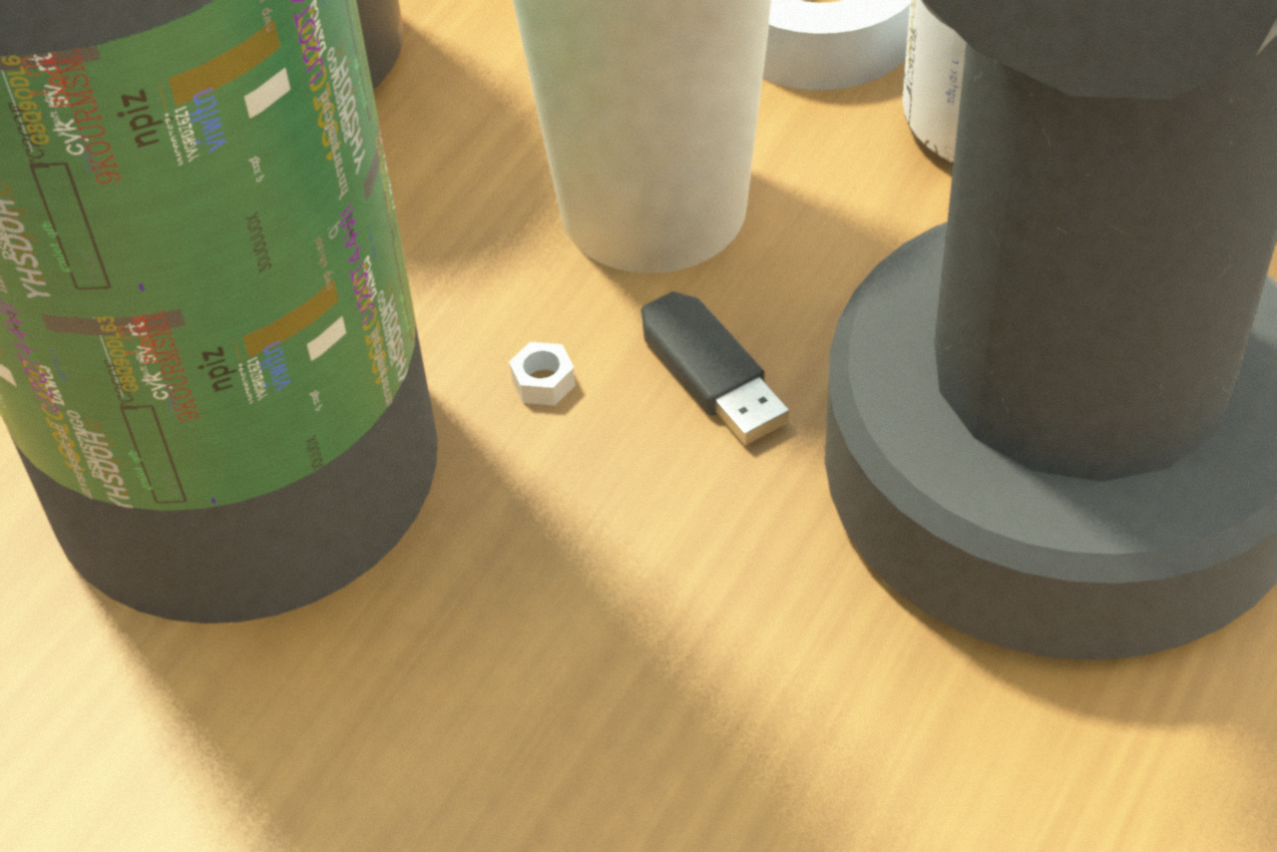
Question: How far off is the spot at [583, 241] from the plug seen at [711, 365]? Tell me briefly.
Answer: Best guess: 5.3 centimetres.

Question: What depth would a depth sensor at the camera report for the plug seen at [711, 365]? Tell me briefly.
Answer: The depth is 45.8 centimetres.

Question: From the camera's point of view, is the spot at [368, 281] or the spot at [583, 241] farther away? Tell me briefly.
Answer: The spot at [583, 241] sits farther back.

